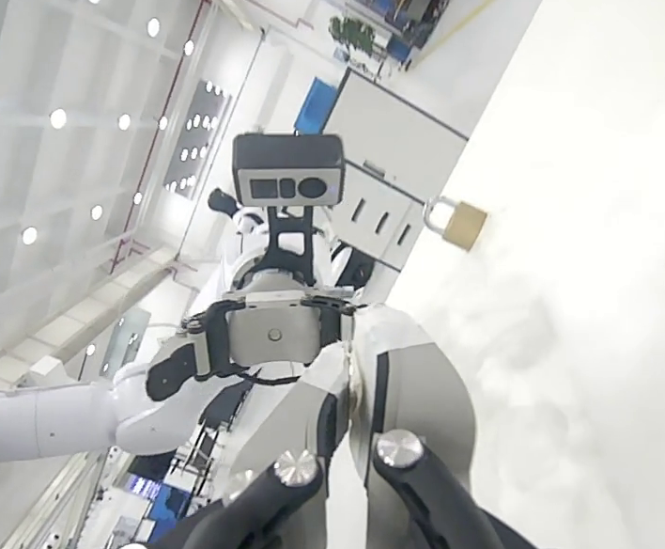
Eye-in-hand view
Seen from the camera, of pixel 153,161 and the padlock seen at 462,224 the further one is pixel 153,161.
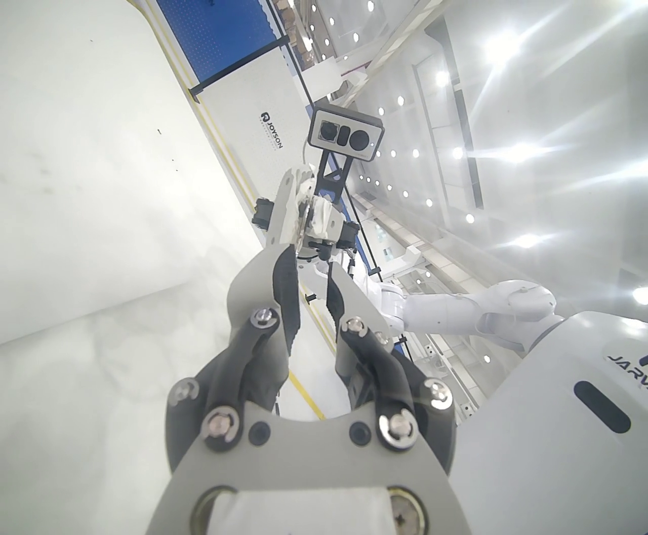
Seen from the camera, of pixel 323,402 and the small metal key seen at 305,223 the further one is pixel 323,402.
